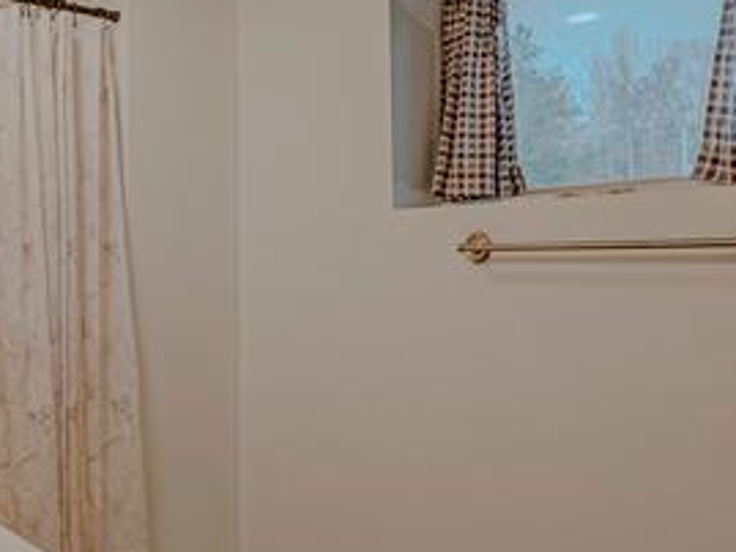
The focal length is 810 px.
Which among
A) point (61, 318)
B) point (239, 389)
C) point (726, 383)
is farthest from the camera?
point (239, 389)

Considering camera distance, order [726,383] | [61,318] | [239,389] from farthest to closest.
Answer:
[239,389]
[61,318]
[726,383]

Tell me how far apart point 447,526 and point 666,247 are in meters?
0.85

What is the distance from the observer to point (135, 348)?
7.27 feet

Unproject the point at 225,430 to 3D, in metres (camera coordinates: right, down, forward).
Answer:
(-0.45, 0.48, 2.49)

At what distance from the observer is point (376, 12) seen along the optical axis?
7.00 ft

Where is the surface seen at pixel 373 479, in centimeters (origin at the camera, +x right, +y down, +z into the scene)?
(0, 53, 219)

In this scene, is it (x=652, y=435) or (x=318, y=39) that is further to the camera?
(x=318, y=39)

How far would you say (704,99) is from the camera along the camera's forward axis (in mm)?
1828

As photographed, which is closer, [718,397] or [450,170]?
[718,397]

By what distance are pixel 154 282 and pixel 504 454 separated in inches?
41.6

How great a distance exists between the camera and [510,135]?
215 centimetres

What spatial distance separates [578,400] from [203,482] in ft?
3.84

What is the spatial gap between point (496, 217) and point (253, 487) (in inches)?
46.0

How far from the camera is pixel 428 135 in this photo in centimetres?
225

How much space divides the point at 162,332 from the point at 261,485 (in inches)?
22.3

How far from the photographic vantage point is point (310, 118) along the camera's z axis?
2299 mm

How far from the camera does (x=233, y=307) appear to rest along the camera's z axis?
2.51 metres

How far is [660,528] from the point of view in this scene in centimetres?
173

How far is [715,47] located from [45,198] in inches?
64.0

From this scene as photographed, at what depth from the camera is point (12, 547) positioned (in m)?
0.94

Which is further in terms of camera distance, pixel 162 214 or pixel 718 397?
pixel 162 214

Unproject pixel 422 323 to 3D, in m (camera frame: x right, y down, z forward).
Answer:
(0.12, 0.12, 2.08)
